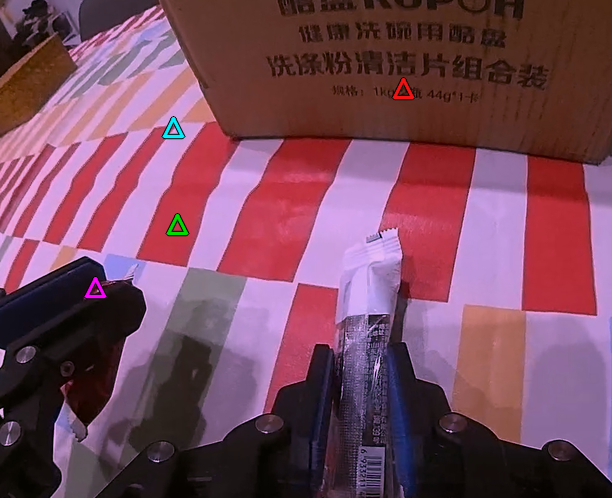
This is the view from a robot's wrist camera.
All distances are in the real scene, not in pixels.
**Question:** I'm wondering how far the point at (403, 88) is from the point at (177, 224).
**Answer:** 143 millimetres

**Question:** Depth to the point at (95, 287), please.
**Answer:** 126 millimetres

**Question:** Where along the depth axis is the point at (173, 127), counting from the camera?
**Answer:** 265 millimetres

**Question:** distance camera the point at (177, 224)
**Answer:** 202 millimetres

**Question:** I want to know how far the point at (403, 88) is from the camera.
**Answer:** 155 millimetres

